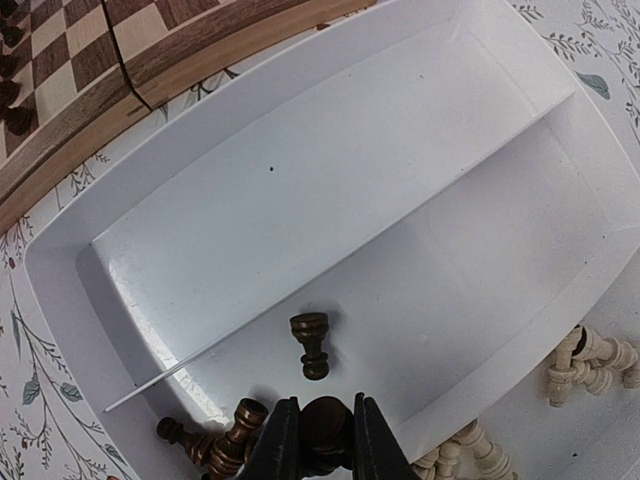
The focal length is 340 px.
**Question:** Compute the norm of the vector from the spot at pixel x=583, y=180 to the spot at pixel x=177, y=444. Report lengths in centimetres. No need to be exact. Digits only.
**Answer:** 25

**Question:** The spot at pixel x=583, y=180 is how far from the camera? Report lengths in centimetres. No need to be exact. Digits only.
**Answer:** 15

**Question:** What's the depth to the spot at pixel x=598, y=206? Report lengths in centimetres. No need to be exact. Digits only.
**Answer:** 15

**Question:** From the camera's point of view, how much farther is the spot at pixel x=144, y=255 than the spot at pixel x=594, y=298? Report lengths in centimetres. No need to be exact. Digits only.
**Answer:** 3

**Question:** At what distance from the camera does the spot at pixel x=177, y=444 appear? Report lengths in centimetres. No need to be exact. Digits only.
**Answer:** 13

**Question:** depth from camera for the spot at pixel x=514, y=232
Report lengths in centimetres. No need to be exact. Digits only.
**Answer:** 15

